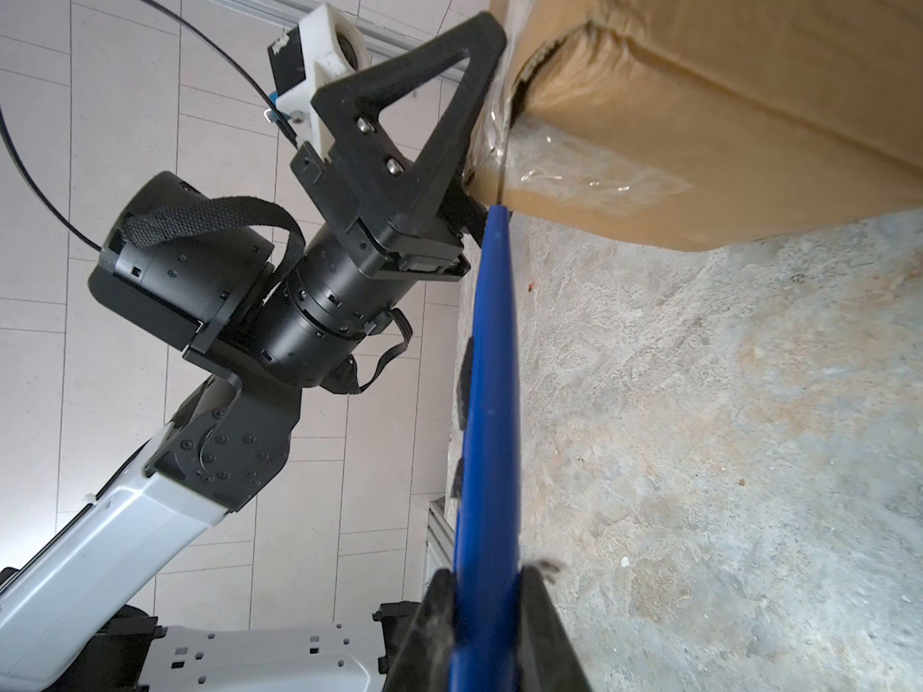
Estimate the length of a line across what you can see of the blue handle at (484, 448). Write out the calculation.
Actual size ≈ 1.3 cm
Opposite edges: (463, 448), (518, 449)
Apparent size = sqrt((518 - 463)^2 + (449 - 448)^2) = 55 px
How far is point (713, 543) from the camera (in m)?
0.25
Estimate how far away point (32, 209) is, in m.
0.54
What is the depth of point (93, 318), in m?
0.57
